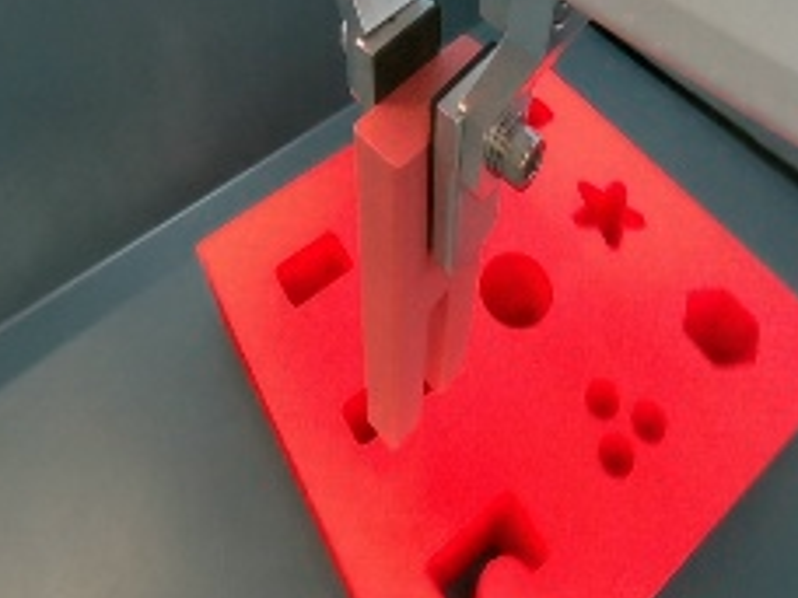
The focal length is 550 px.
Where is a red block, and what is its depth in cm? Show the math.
Position in the image: (635, 368)
Endpoints: (325, 535), (662, 175)
Apparent size = √((662 − 325)² + (535 − 175)²) = 493 px
True size ≈ 22.6 cm
Depth = focal length × true size / apparent size = 550 × 22.6 / 493 = 25.2 cm
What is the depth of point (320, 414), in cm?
23.9
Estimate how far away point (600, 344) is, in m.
0.250
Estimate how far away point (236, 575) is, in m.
0.258
